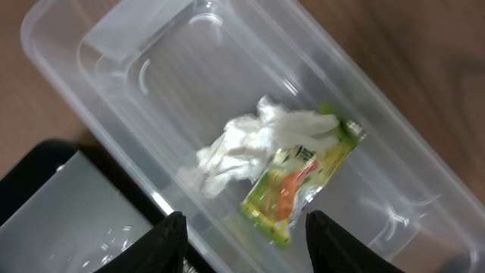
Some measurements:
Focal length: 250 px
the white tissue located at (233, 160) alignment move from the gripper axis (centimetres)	0.9 to the left and 3.7 down
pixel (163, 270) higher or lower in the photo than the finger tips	lower
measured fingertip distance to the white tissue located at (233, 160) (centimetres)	11.3
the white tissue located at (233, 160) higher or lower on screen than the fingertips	higher
